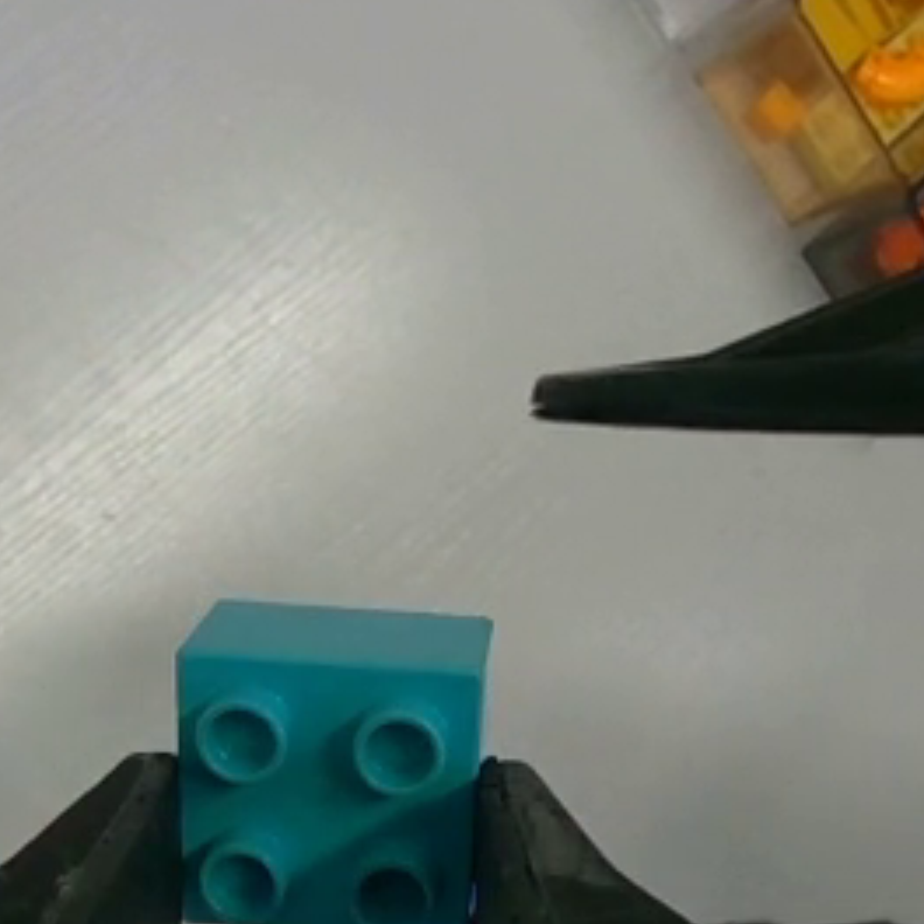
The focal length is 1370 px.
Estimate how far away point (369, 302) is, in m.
0.470
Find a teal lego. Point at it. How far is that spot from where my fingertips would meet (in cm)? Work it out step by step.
Where the fingertips would meet: at (323, 789), depth ≈ 14.9 cm
Teal lego: at (334, 768), depth ≈ 13.8 cm
Ahead = object depth - fingertip depth = 13.8 - 14.9 = -1.1 cm
Right of the fingertips ≈ 0.2 cm
Down from the fingertips ≈ -0.3 cm
Total distance = √(ahead² + right² + down²) = √((-1.1)² + 0.2² + (-0.3)²) = 1.2 cm
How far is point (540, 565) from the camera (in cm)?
49.1
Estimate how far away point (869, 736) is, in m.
0.545
